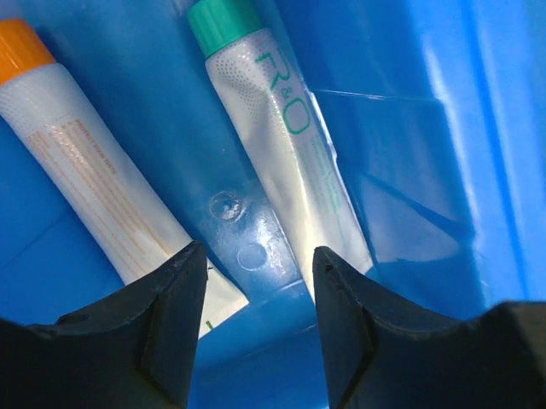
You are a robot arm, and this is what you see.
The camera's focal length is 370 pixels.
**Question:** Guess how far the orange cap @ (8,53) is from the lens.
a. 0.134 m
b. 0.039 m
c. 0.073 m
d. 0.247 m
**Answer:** a. 0.134 m

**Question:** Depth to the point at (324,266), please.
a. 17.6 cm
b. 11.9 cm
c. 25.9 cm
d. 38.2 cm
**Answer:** b. 11.9 cm

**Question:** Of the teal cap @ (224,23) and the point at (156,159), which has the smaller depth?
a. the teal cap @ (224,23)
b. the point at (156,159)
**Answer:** a. the teal cap @ (224,23)

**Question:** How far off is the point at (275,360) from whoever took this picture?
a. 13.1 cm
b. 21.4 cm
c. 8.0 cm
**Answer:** b. 21.4 cm

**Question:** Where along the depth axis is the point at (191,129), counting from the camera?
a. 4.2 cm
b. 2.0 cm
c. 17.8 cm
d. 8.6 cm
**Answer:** c. 17.8 cm

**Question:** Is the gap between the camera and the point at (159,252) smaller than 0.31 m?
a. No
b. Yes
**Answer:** b. Yes

